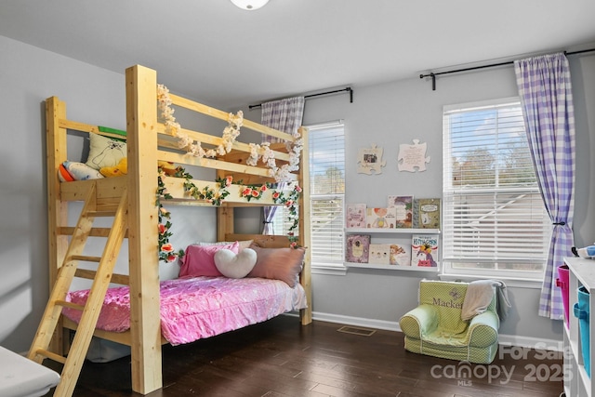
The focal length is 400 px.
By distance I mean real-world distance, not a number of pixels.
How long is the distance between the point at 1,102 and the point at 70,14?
0.97m

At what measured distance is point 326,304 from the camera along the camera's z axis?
4.51 meters

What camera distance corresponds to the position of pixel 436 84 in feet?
13.0

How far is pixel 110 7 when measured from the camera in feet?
8.84

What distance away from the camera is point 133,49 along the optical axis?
11.1ft

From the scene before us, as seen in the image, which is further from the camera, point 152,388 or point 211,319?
point 211,319

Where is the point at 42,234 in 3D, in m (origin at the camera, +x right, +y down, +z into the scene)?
(-2.14, 0.30, 3.38)

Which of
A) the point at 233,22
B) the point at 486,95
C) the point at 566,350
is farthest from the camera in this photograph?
the point at 486,95

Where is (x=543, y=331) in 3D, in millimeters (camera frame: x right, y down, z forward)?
(2118, 1145, 3477)

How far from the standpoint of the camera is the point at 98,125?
3.78 meters

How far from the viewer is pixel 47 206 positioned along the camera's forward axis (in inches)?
134

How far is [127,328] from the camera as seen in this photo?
2754mm

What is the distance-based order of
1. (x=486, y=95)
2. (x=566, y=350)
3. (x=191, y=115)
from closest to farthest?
(x=566, y=350), (x=486, y=95), (x=191, y=115)

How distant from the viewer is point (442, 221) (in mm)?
3920

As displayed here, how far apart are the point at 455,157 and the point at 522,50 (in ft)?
3.48

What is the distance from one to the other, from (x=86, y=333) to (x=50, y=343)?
3.61ft

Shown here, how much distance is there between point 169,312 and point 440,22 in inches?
112

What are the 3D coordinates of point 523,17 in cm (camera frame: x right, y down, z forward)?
(159, -127, 284)

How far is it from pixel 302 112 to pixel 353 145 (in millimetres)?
744

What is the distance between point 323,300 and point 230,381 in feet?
6.05

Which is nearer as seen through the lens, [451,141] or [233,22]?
[233,22]

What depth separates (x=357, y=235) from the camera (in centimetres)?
432

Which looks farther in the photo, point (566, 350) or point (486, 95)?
point (486, 95)
